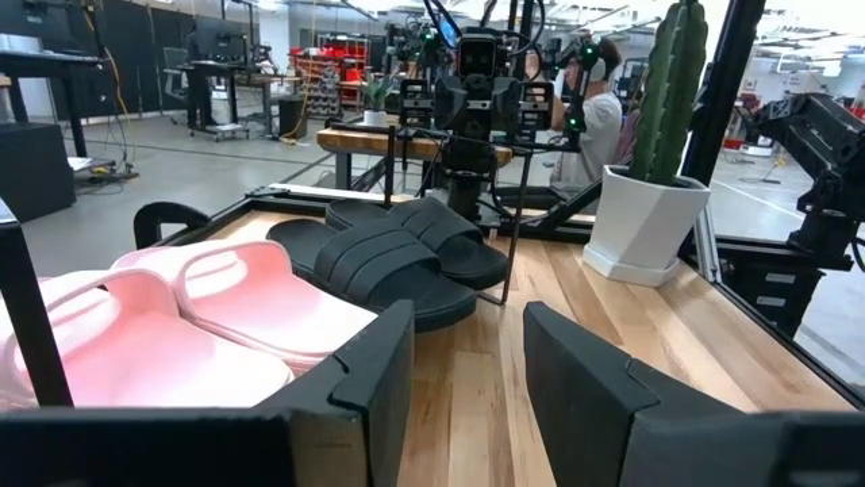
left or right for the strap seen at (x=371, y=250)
left
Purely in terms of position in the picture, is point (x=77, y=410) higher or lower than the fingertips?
lower
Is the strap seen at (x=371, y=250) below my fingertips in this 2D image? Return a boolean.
false
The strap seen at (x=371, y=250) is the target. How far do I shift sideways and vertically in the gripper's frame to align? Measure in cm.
6.6 left and 7.7 down
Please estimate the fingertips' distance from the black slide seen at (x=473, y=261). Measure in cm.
33.3
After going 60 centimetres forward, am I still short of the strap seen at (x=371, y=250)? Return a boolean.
false
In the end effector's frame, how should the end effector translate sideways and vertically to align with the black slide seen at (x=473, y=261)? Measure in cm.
2.7 right and 10.9 down
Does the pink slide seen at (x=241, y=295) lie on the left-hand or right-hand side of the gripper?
left
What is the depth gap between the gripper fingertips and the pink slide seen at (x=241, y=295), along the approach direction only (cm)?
20.3
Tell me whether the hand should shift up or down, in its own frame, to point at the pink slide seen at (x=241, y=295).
down
